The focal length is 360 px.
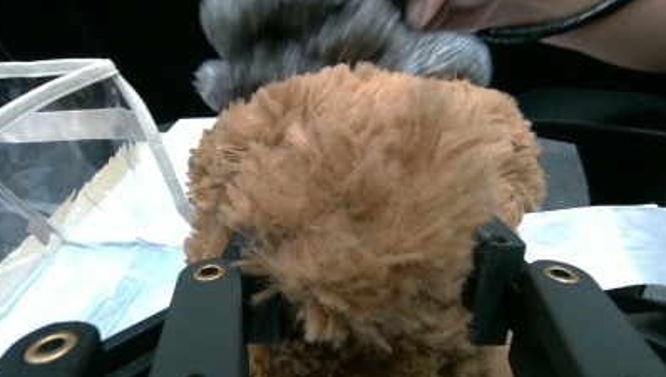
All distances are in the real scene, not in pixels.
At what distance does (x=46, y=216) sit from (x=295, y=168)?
1.351 feet

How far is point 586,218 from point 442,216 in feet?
0.985

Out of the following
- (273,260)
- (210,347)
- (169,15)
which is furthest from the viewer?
(169,15)

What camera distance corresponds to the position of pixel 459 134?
0.266 ft

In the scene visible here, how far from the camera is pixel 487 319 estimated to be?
80 millimetres

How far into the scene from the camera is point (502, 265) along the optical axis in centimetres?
7.7

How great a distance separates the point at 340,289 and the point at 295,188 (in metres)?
0.024

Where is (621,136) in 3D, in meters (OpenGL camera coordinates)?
(0.282, 0.051, -0.354)

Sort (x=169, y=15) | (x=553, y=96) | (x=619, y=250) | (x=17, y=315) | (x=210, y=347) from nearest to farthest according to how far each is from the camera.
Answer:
(x=210, y=347) < (x=619, y=250) < (x=17, y=315) < (x=553, y=96) < (x=169, y=15)

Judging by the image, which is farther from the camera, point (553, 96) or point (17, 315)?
point (553, 96)

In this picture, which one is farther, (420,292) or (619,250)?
(619,250)

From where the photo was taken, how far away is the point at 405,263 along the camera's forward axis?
72 millimetres

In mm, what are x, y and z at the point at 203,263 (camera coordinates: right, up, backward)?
(-27, -16, -77)

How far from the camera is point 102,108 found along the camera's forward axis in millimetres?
278

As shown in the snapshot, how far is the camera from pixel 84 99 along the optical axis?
27.6 cm

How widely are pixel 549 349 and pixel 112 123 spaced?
31.6cm

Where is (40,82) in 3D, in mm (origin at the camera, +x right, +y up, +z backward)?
(-223, 80, -272)

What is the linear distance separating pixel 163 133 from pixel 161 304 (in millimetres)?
339

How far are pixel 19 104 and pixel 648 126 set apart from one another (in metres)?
0.494

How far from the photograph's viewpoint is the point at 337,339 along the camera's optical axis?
0.236 feet

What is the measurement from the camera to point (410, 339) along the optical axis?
0.252ft

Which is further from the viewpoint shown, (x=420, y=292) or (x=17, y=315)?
(x=17, y=315)

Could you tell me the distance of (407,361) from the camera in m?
0.079
